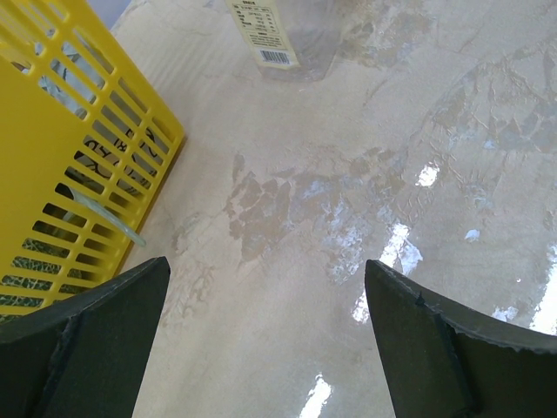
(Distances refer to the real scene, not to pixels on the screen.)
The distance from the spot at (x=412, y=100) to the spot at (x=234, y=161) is 183 mm.
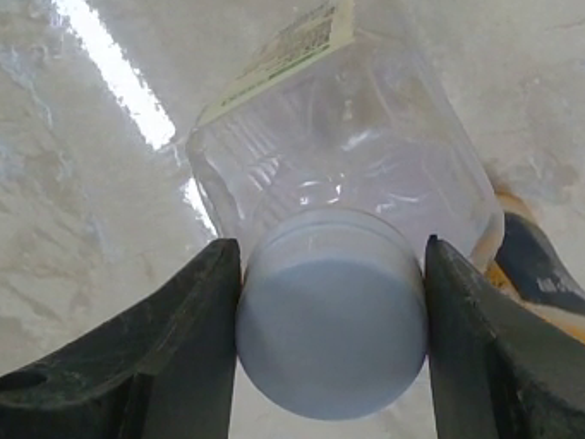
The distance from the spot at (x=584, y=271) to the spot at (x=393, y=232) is 308 mm.
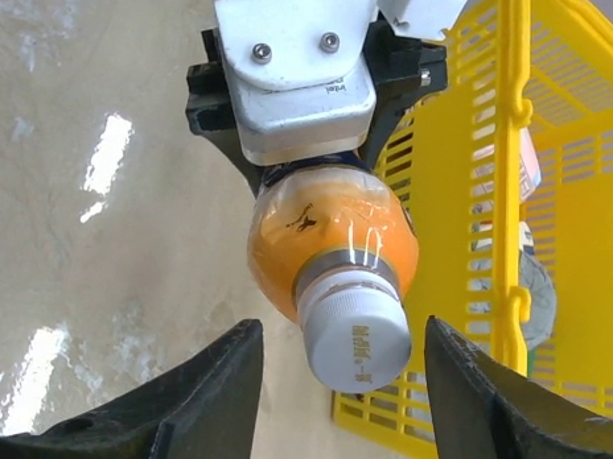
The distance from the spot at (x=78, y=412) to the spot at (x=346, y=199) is 331 mm.
